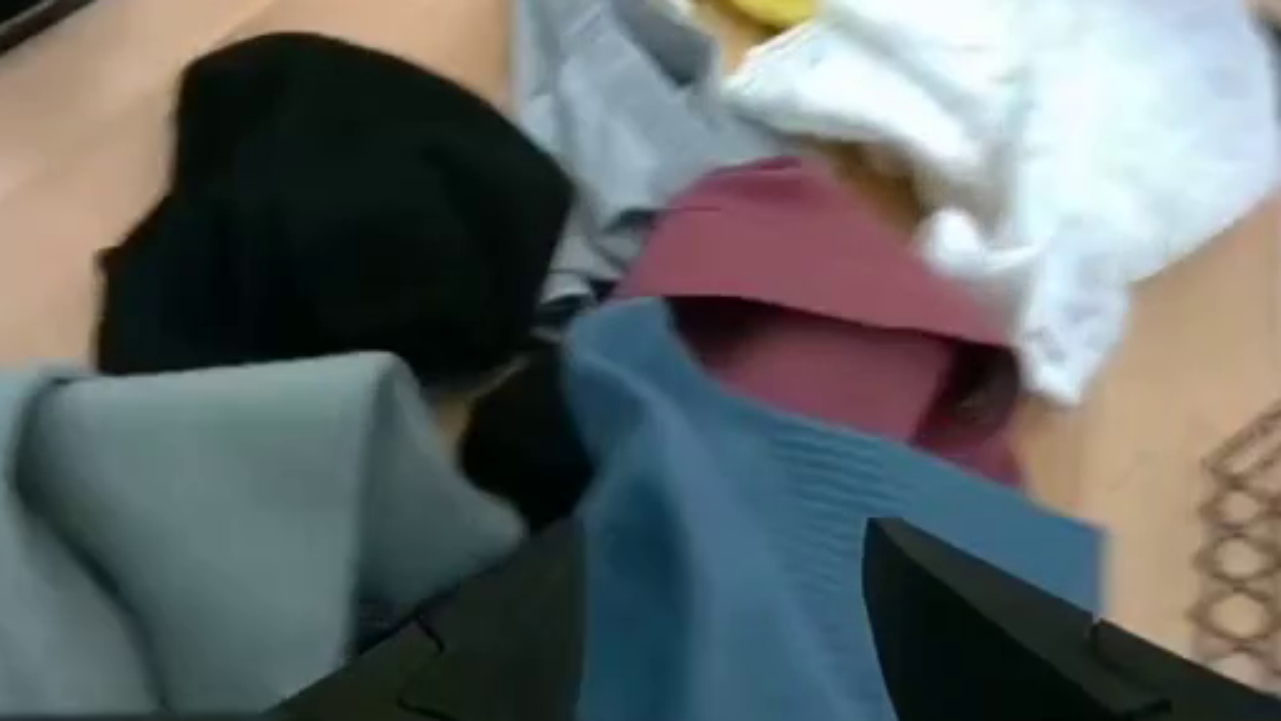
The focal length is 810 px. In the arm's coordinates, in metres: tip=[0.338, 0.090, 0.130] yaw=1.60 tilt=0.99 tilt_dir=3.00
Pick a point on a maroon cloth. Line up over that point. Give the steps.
Maroon cloth: at (805, 272)
Going straight down, the gripper lands at: (617, 681)
Gap right in the image: about 0.056 m
Gap up in the image: about 0.124 m
Image right, in the arm's axes = (cos(yaw), sin(yaw)) = (cos(1.60), sin(1.60)) = (-0.029, 1.000)
Image up, in the arm's axes = (-sin(yaw), cos(yaw)) = (-1.000, -0.029)
Move = gap right * image right + gap up * image up = 0.056 * (-0.029, 1.000) + 0.124 * (-1.000, -0.029) = (-0.126, 0.052) m
Goal = tip + move = (0.338, 0.090) + (-0.126, 0.052) = (0.212, 0.142) m
Length of the move = sqrt((-0.126)^2 + 0.052^2) = 0.136 m
Already lined up (within 0.02 m)? 0.136 >= 0.02, so no
